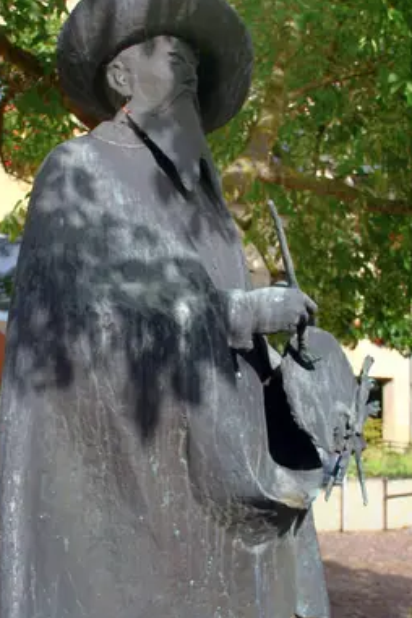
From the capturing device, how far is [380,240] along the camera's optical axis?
29.6ft

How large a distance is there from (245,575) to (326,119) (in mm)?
6705

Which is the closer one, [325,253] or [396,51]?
[396,51]

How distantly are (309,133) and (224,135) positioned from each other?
1.31 meters

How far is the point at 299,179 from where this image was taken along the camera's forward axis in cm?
834

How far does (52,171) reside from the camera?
2701 millimetres

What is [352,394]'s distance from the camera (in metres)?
2.69

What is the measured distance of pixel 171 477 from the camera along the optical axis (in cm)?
248

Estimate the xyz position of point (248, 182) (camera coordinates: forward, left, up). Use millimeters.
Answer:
(7396, -337, 987)

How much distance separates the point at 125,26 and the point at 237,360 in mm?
1050

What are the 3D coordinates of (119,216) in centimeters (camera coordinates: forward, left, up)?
(265, 24, 26)

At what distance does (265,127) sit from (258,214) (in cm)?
107

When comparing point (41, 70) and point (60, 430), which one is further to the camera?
point (41, 70)

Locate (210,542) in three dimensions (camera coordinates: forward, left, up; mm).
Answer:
(2498, -11, -636)

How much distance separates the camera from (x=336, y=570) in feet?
39.8

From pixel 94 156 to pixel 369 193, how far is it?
651 centimetres

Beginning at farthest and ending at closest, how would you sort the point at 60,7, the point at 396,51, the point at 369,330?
the point at 369,330 > the point at 396,51 > the point at 60,7

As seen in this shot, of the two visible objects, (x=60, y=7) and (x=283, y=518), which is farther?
(x=60, y=7)

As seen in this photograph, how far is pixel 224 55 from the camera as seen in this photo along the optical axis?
2.99m

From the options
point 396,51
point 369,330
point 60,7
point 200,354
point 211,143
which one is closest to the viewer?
point 200,354

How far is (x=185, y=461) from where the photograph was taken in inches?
97.4

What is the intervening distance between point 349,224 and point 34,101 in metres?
4.68

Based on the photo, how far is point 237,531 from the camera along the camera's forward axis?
8.24ft
